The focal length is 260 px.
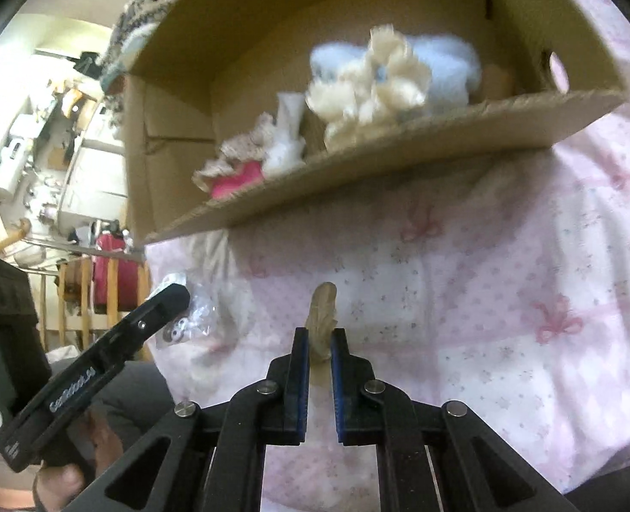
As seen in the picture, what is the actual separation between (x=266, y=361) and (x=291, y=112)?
0.600 ft

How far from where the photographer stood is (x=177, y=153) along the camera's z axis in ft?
0.70

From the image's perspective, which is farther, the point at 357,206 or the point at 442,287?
the point at 357,206

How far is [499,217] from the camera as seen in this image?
0.348ft

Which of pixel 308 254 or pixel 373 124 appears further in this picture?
pixel 308 254

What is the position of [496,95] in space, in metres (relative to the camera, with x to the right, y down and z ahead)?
(0.098, -0.090, 0.099)

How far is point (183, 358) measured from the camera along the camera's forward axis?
263mm

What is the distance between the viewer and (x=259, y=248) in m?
0.21

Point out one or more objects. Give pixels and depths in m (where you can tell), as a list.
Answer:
- box [408, 144]
- flat tan sponge [321, 320]: 0.120 m
- bedspread [494, 281]: 0.104 m

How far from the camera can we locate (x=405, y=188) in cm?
14.2

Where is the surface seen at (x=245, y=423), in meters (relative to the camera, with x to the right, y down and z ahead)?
(-0.019, 0.046, 0.061)

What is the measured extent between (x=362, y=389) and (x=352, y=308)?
7.8cm

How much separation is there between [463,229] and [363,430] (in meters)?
0.10

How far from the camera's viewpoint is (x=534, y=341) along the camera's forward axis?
0.278 ft

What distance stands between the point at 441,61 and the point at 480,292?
10.6 cm

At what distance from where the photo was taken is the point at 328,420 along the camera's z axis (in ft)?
0.46

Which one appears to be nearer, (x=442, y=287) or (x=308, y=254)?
(x=442, y=287)

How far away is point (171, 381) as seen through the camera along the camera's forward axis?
0.28 meters
